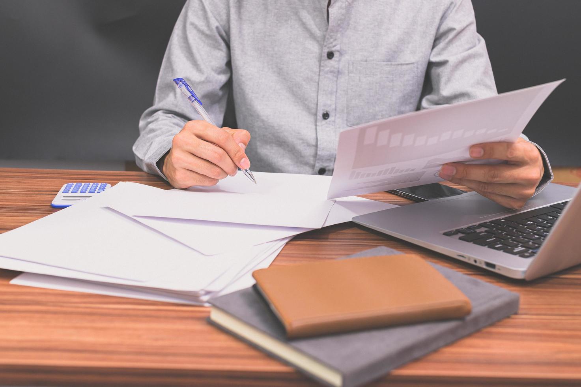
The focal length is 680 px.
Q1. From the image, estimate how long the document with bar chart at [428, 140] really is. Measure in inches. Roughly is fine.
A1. 11 inches

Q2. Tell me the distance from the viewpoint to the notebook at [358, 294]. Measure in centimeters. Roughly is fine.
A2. 60 centimeters

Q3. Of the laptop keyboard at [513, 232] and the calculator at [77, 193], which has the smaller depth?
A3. the laptop keyboard

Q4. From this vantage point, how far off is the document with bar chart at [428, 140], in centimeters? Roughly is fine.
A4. 78 centimeters

